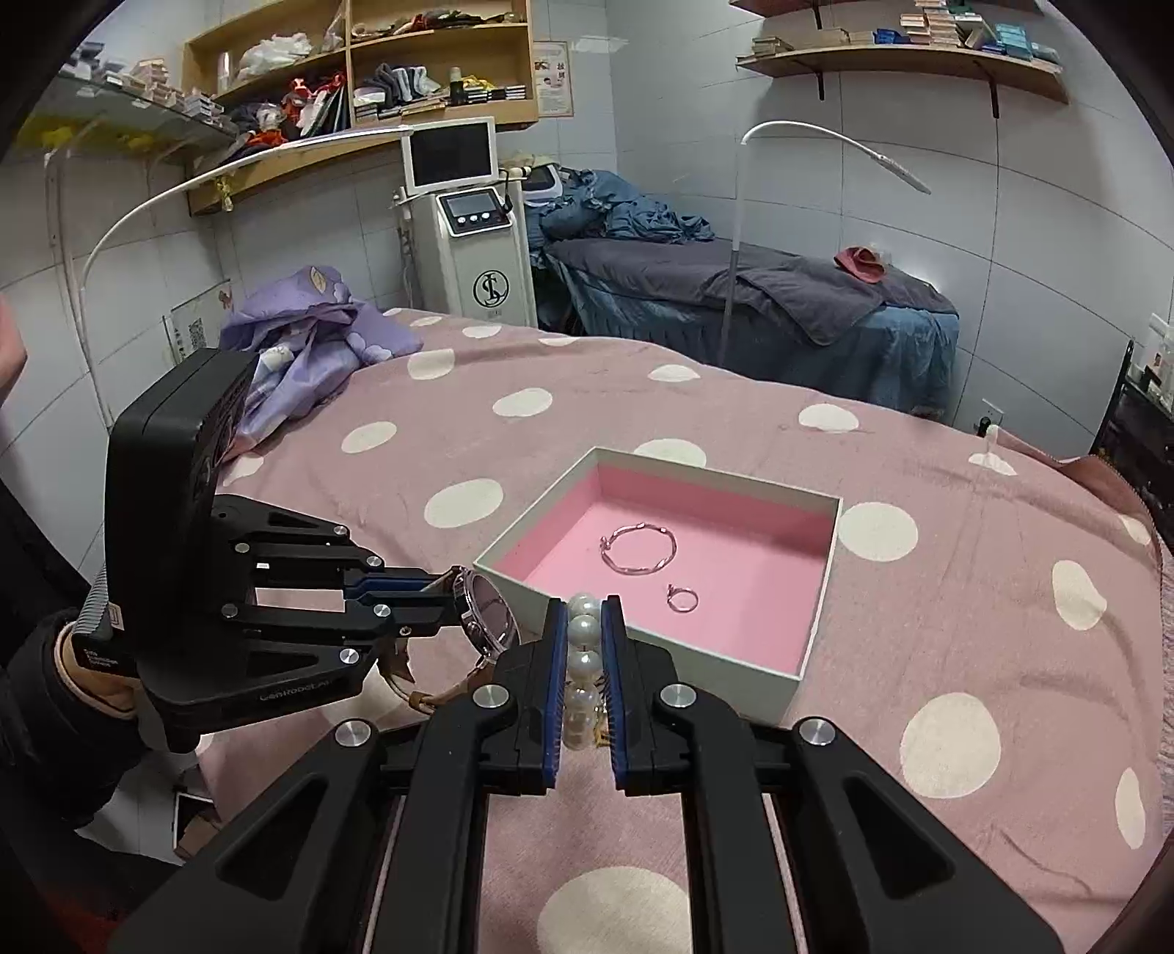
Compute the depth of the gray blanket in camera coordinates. Roughly 74.2 cm.
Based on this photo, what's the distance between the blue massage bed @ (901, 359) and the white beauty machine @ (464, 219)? Close to 133.7 cm.
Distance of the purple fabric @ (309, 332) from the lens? Its depth is about 54.2 cm.
